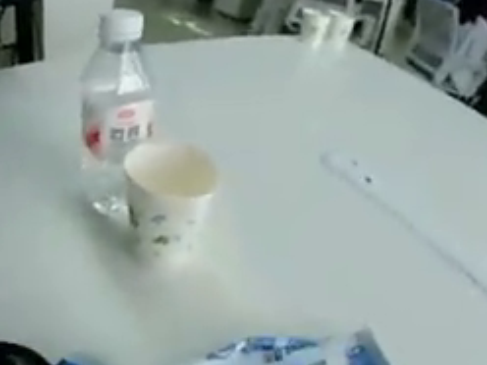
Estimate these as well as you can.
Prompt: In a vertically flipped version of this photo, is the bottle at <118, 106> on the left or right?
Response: left

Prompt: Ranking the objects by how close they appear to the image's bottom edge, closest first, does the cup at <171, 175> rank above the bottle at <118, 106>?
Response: yes

